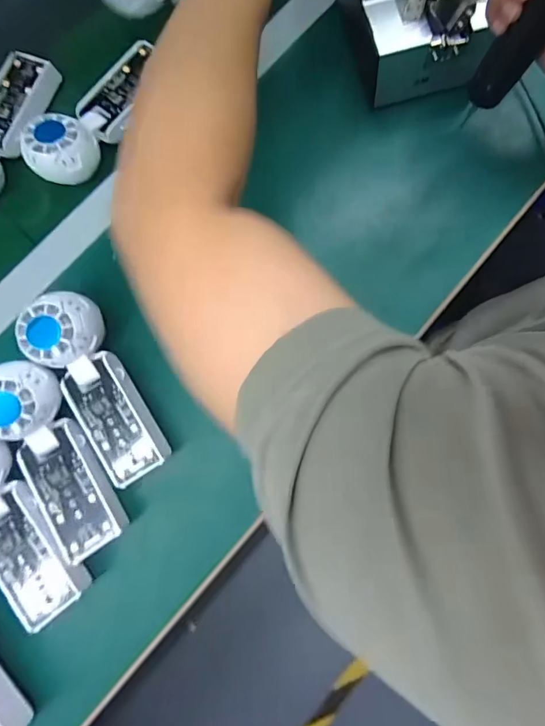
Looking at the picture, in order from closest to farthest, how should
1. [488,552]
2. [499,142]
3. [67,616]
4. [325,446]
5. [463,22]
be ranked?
1. [488,552]
2. [325,446]
3. [463,22]
4. [499,142]
5. [67,616]

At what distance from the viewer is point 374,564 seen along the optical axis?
0.136 metres

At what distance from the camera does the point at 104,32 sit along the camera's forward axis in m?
0.622

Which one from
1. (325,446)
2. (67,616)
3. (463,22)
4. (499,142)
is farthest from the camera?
(67,616)

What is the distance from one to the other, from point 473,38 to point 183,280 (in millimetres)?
327

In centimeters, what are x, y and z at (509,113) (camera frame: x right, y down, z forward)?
(24.4, -25.5, 35.0)

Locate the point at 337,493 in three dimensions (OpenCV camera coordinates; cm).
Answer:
(2.4, 4.1, 14.6)

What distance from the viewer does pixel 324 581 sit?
14.8 centimetres

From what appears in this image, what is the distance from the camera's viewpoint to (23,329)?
0.369 metres

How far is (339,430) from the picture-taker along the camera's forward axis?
0.148m

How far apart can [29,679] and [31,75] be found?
0.557m

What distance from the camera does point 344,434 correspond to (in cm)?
14.7

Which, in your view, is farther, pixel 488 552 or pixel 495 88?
pixel 495 88

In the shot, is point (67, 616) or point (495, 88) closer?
point (495, 88)

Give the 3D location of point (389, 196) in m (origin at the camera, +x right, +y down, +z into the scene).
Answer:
(0.121, -0.171, 0.383)

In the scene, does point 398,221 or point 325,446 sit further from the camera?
point 398,221

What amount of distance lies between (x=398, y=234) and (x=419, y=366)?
263mm

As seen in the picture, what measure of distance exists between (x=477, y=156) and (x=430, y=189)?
63mm

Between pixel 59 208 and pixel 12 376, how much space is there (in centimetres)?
22.2

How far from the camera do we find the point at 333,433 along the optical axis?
149mm

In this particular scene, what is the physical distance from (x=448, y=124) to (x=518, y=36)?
127mm

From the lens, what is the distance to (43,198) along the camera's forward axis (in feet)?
1.564

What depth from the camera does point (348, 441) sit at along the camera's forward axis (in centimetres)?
14.6
